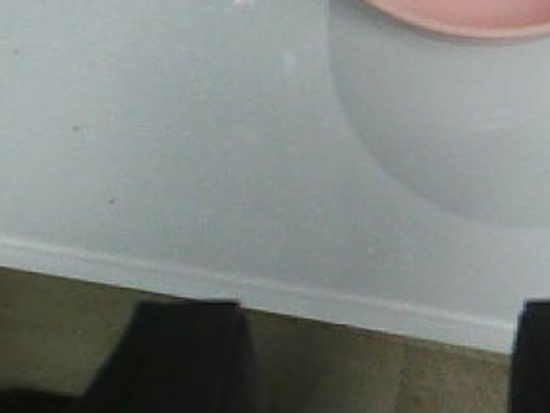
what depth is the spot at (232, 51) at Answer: Approx. 336mm
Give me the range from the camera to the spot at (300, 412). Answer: Approx. 1090mm
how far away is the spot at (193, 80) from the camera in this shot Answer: Approx. 336mm
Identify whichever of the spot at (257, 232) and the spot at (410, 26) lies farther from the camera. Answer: The spot at (257, 232)
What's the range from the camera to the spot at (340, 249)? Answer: Approx. 321mm
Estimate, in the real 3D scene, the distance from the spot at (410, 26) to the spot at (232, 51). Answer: Approx. 83mm
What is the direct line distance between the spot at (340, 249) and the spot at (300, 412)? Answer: Approx. 797mm
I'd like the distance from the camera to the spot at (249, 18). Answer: Approx. 338mm
